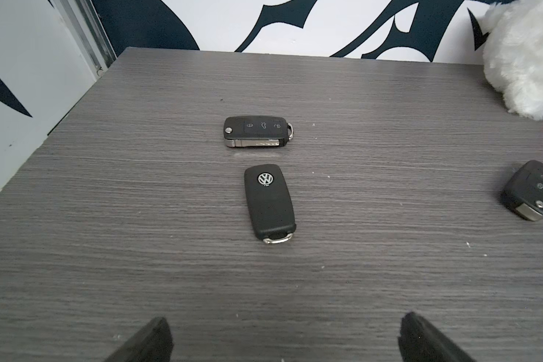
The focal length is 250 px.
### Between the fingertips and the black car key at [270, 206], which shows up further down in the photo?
The fingertips.

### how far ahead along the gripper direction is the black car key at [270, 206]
10cm.

